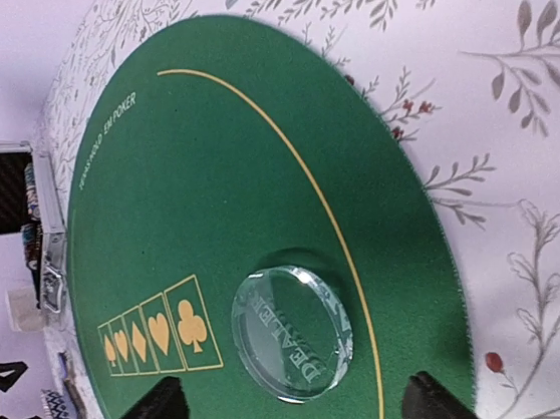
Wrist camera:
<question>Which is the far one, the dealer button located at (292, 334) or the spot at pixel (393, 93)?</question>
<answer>the dealer button located at (292, 334)</answer>
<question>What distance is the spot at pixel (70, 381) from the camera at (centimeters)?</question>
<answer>47.3 cm</answer>
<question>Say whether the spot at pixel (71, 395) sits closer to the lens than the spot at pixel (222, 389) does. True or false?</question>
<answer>false</answer>
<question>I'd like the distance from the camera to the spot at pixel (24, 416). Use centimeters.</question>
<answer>61.0 cm</answer>
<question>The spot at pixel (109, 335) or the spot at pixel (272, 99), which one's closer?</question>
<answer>the spot at pixel (272, 99)</answer>
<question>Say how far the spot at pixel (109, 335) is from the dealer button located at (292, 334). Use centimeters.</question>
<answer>25.3 cm</answer>
